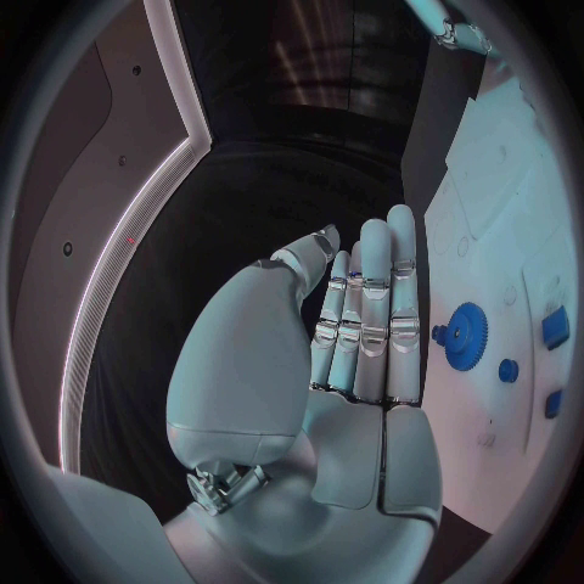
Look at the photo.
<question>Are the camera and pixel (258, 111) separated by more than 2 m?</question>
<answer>no</answer>
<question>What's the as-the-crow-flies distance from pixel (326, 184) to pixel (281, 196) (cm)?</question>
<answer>approx. 24.8 cm</answer>
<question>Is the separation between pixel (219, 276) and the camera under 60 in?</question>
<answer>yes</answer>
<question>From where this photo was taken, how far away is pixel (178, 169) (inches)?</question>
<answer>approx. 40.1 in</answer>
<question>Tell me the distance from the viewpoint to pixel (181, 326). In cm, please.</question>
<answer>approx. 63.0 cm</answer>
